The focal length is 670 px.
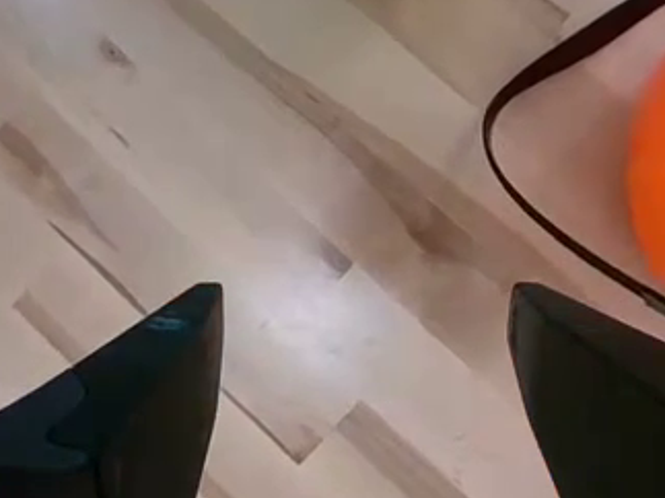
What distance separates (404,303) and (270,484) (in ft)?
0.348

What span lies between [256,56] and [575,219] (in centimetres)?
16.2

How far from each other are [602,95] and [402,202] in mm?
98

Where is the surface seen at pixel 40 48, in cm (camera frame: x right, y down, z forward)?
(-14.5, -10.0, 32.4)

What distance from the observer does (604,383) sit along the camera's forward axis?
80mm

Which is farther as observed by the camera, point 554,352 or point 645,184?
point 645,184

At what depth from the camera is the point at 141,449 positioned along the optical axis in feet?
0.227

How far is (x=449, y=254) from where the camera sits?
0.304m

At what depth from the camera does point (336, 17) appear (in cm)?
30.4

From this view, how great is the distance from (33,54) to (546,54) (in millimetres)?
245

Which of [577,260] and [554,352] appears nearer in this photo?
[554,352]

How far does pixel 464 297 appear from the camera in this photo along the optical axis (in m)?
0.304

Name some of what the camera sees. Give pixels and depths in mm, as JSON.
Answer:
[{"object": "thin black handle", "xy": [571, 52], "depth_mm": 289}]

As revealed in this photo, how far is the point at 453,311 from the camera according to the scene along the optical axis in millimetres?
305

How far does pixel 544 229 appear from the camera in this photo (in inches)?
11.70

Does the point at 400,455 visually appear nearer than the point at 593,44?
No

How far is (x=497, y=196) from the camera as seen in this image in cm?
29.9

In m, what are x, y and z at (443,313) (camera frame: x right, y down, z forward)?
(0.050, 0.029, 0.305)
